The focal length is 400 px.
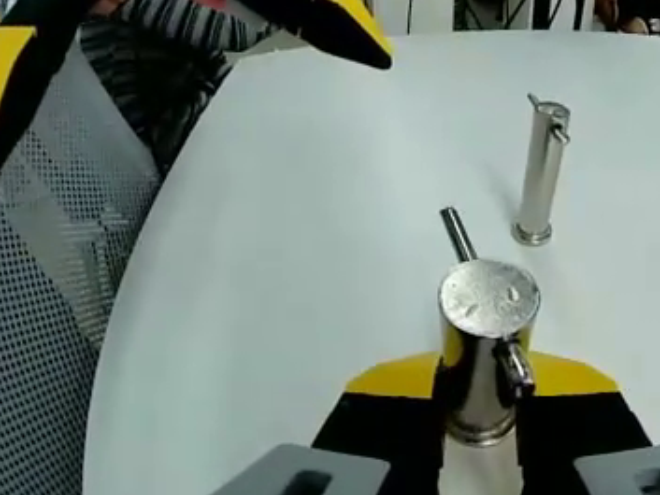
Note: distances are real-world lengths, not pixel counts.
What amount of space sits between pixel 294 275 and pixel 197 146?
15.6cm

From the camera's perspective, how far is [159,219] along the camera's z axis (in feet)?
0.718

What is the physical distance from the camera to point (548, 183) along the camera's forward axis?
13.4 centimetres

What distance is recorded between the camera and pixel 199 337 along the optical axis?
156 millimetres

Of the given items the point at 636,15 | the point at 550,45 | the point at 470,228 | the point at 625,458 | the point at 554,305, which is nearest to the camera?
the point at 625,458

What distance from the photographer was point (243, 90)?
342 mm

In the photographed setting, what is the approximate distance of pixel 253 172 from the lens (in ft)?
0.776

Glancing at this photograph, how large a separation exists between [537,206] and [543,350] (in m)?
0.059

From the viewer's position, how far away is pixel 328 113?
27.7 cm

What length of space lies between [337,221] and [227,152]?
0.115m

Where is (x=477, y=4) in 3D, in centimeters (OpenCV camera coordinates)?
(79.9, -143.6, 190.5)

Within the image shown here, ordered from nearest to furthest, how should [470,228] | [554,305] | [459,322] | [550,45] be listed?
1. [459,322]
2. [554,305]
3. [470,228]
4. [550,45]

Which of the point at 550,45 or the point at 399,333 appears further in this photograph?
the point at 550,45

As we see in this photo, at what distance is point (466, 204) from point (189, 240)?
0.469 ft

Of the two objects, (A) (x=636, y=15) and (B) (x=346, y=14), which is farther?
(A) (x=636, y=15)

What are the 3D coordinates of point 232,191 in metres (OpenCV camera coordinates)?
(-0.057, -0.030, 0.225)

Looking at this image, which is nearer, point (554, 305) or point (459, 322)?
point (459, 322)

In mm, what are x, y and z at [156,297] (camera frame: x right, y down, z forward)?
(-84, 26, 176)

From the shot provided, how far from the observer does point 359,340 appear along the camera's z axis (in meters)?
0.142

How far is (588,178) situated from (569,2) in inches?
74.52

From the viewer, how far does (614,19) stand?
55.59 inches

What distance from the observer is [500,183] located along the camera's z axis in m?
0.188

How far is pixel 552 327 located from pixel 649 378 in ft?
0.137
